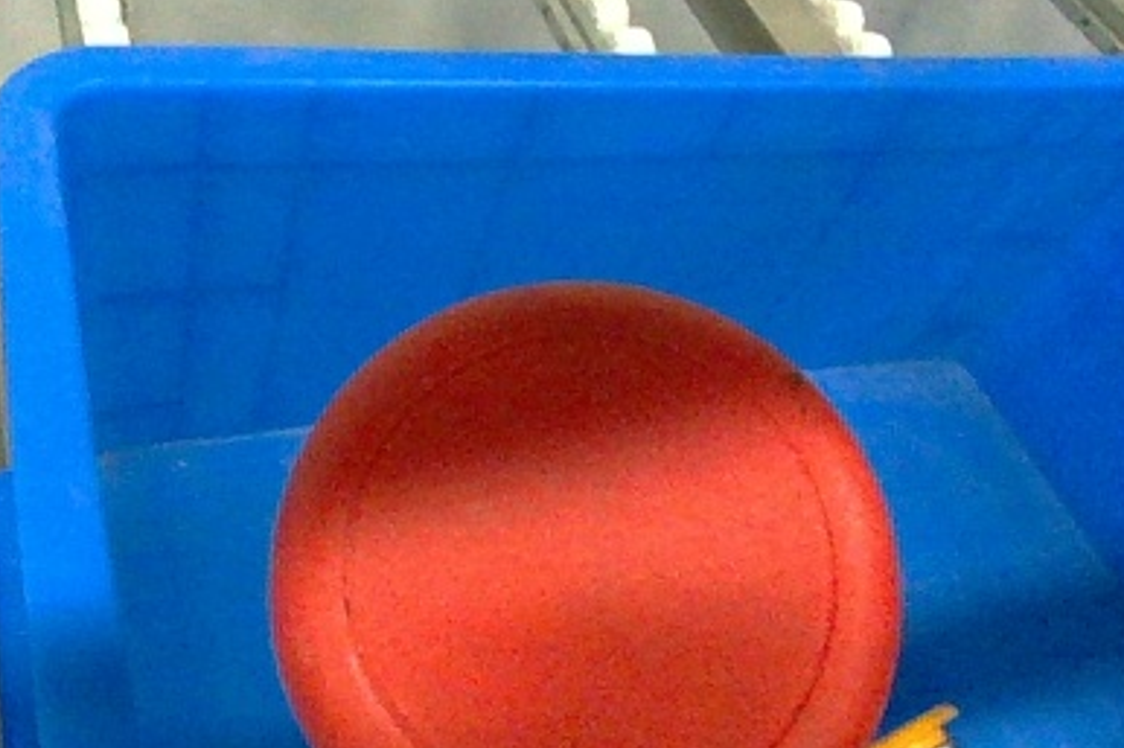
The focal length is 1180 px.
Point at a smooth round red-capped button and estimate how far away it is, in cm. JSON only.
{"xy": [583, 580], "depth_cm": 6.7}
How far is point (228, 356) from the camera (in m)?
0.383
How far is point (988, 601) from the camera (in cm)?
47.3
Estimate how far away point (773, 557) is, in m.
0.068
